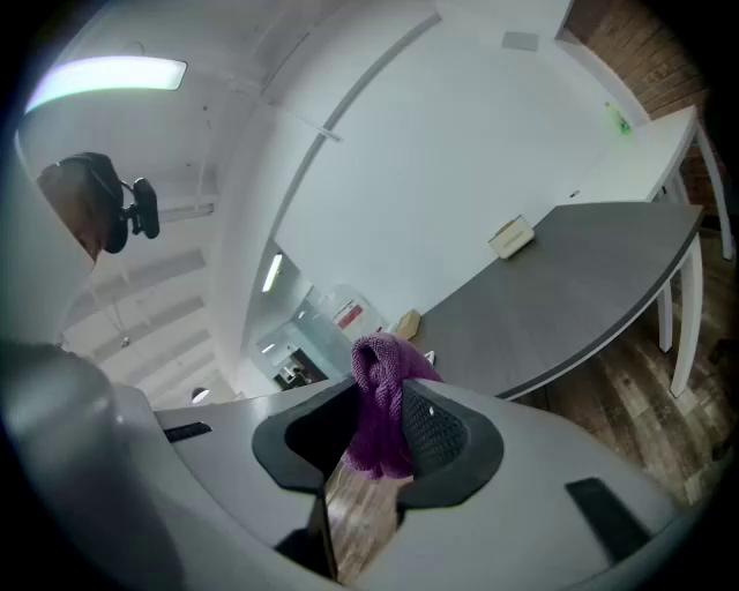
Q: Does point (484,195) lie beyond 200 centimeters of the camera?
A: No.
